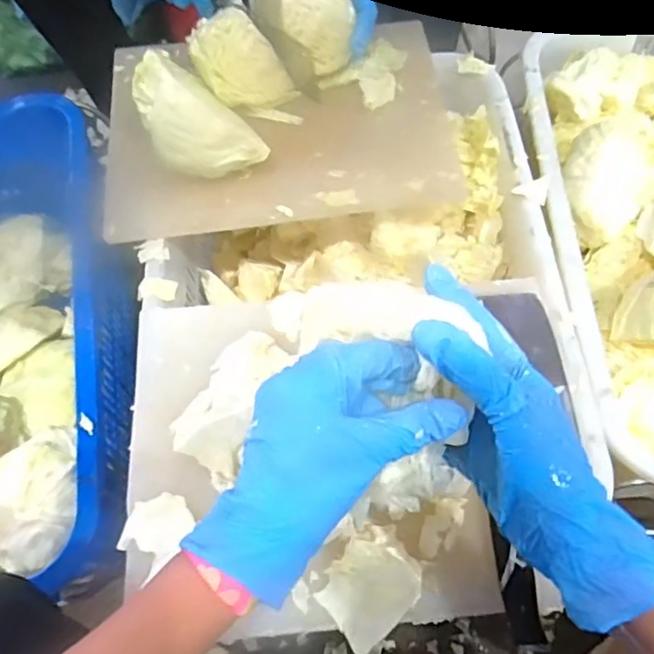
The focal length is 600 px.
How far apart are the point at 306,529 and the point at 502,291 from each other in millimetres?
389

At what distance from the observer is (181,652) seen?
0.936 feet

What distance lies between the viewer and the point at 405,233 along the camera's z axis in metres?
0.713

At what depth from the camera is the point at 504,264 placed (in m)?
0.684

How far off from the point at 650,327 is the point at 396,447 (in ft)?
1.360

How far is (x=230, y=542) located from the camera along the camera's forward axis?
29.5cm

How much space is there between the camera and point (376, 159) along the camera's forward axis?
26.95 inches

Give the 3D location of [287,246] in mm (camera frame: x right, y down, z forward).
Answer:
(-55, -114, 838)

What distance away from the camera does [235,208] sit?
67.0 cm

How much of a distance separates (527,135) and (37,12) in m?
0.636

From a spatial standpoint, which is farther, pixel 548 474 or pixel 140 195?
pixel 140 195

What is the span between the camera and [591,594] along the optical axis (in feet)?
0.941

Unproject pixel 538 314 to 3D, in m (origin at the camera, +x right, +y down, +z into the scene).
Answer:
(0.212, -0.012, 0.600)

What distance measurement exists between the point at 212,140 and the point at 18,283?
451 mm

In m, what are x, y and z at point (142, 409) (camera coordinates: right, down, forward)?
(-0.173, 0.077, 0.558)

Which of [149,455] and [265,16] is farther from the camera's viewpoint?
[265,16]

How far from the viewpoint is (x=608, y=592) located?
0.282 meters

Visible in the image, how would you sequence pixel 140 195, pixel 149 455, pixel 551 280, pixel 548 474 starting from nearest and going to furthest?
pixel 548 474 → pixel 149 455 → pixel 551 280 → pixel 140 195

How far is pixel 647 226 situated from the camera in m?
0.647

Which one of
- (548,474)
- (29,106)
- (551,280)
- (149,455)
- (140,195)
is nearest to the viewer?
(548,474)

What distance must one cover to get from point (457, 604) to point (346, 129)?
0.519 metres

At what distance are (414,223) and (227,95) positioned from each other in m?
0.264

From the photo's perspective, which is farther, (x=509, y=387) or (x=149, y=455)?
(x=149, y=455)
